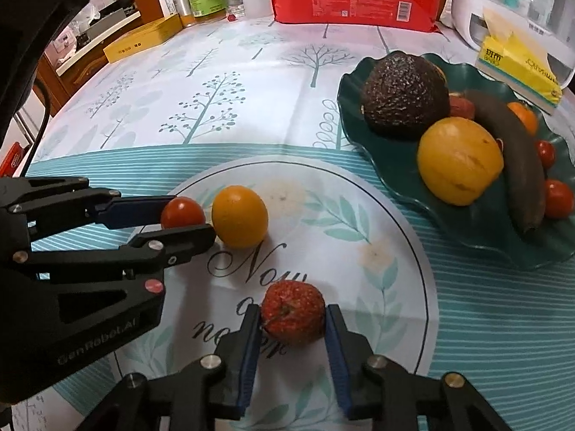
Looking at the rough red lychee @ <293, 317>, how wide is it (centimetres)? -> 2.7 cm
Need to know the nearer one: the yellow citrus @ <458, 160> or the avocado @ <406, 96>. -> the yellow citrus
